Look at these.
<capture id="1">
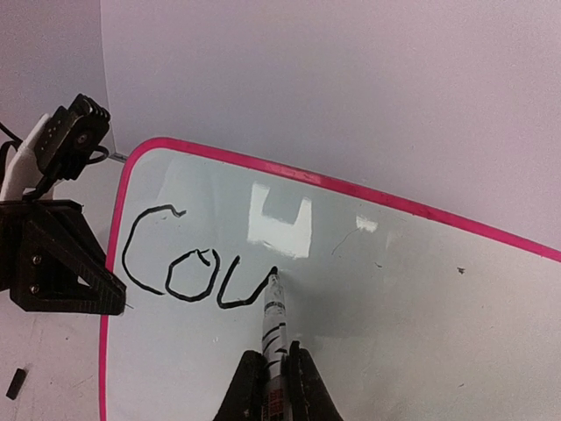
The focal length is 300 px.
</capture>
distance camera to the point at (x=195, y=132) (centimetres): 59.5
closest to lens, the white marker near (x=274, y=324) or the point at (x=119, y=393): white marker near (x=274, y=324)
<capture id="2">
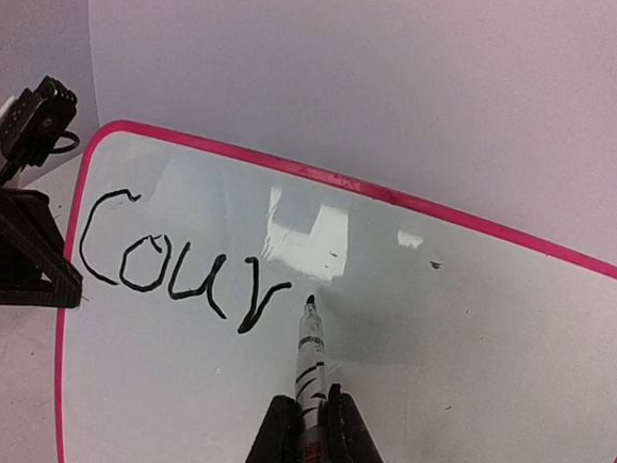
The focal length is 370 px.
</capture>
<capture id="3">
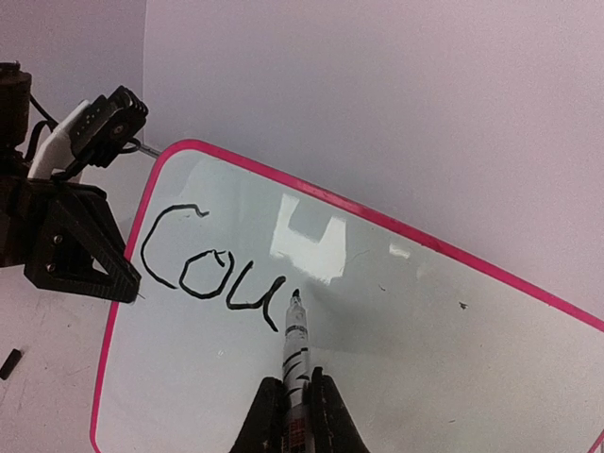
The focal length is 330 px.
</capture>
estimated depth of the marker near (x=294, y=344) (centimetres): 10.6
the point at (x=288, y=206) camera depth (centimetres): 15.9
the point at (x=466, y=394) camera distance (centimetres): 13.9
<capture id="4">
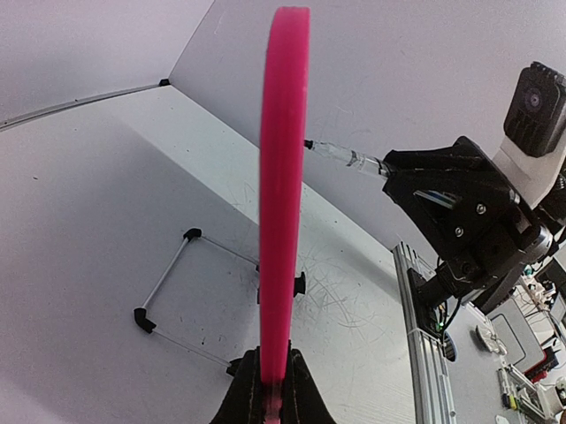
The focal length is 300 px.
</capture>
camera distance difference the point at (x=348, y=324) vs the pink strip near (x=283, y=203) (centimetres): 37.0
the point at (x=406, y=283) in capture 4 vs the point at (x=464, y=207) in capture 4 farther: point at (x=406, y=283) in capture 4
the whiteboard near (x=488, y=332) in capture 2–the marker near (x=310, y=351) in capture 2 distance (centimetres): 8.1
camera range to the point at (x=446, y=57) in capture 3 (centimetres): 36.0
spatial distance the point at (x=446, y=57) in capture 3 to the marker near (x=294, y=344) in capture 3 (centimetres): 42.0
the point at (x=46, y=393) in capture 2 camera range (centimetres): 28.4
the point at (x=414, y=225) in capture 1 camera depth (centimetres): 12.7
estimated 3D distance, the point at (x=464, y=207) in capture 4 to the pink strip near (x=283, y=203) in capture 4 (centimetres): 16.1
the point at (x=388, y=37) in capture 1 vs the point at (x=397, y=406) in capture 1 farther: point at (x=388, y=37) in capture 1
